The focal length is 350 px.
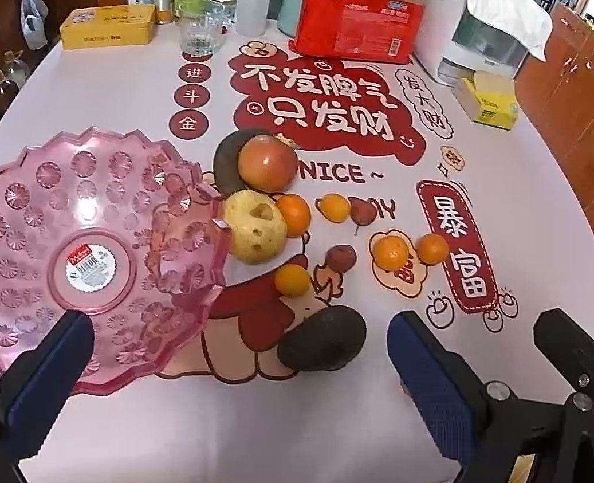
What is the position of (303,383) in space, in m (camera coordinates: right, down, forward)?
(0.010, 0.135, 0.318)

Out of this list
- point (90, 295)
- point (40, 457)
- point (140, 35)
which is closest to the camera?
point (40, 457)

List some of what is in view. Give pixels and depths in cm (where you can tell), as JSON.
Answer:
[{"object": "dark avocado", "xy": [322, 339], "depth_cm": 30.0}, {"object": "glass", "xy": [202, 35]}, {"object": "tissue box", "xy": [488, 104], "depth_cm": 62.7}, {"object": "pink plastic fruit bowl", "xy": [67, 250], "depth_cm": 31.4}, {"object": "yellow pear", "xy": [255, 227], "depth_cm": 32.5}, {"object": "red apple", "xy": [268, 163], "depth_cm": 37.9}]

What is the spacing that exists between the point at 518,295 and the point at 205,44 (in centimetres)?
66.4

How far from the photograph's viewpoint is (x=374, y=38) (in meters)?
0.619

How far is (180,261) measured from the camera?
317 millimetres

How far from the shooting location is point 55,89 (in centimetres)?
43.3

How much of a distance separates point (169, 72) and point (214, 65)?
0.082m

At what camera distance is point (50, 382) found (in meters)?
0.069

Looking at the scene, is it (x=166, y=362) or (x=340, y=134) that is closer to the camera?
(x=166, y=362)

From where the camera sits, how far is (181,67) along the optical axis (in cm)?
52.3

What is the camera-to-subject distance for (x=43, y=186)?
306 millimetres

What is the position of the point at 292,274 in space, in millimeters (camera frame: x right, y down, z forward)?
(-4, 32, 344)

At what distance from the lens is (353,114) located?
554 mm

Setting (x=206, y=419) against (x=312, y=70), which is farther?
(x=312, y=70)

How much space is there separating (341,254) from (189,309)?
0.173 metres

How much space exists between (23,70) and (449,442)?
1.885 meters

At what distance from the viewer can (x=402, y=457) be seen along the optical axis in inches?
11.77
